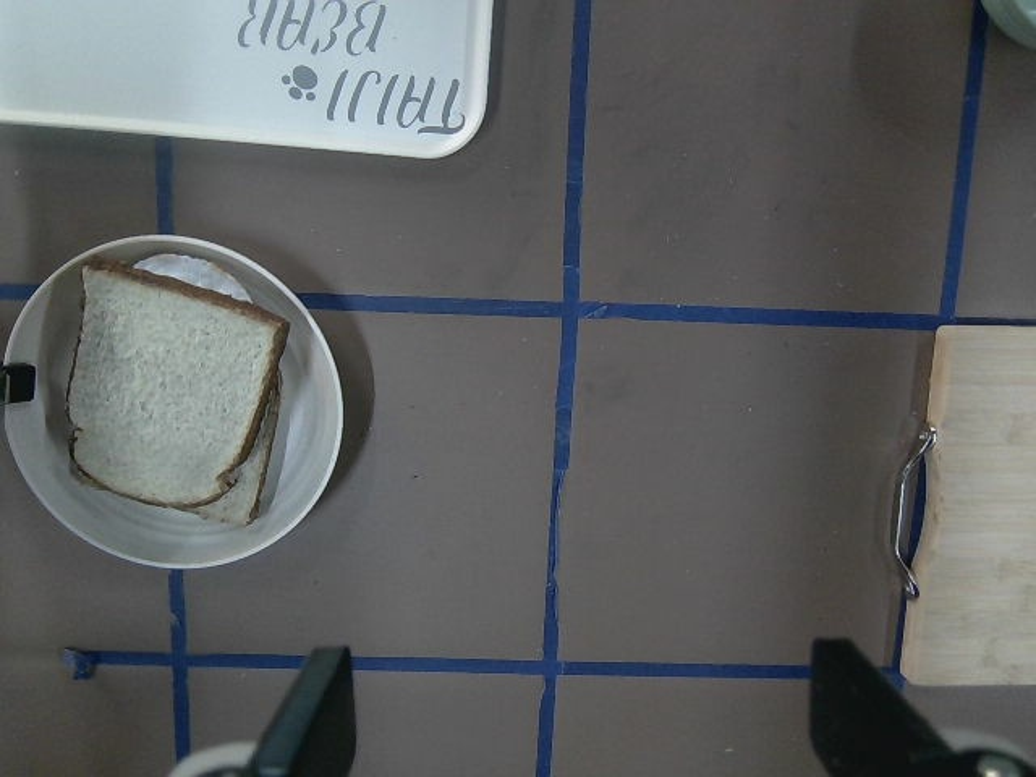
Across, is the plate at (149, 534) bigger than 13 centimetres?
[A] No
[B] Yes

B

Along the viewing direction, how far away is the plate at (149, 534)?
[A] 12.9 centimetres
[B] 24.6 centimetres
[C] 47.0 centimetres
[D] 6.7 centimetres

C

